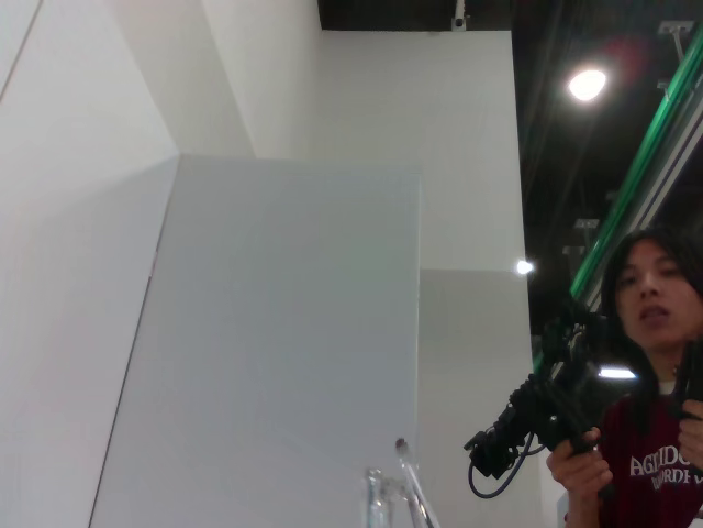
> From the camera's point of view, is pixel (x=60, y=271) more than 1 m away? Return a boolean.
False
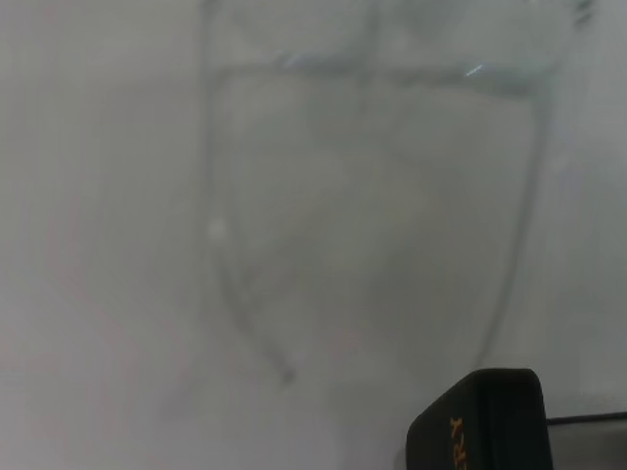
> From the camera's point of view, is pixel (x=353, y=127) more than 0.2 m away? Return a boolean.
True
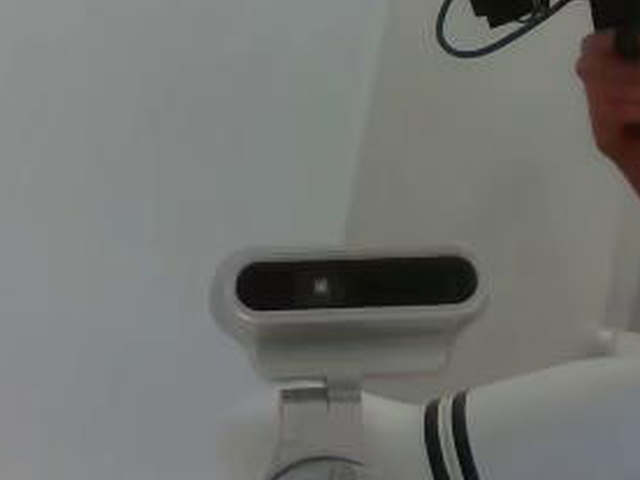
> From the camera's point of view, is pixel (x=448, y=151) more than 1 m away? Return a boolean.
True
